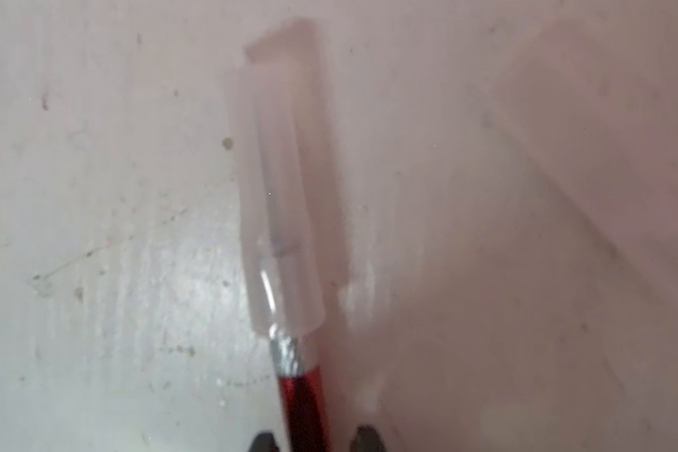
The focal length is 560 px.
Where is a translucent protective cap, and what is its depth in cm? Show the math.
Pixel: (277, 235)
Edge pixels: (252, 64), (291, 337)
Size in the image = √((291 − 252)² + (337 − 64)²) = 276 px
Physical size ≈ 4.6 cm
Distance = focal length × physical size / size in the image = 560 × 4.6 / 276 = 9.3 cm
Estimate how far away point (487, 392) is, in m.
0.094
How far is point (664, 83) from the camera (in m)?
0.079
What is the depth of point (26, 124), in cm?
10.8
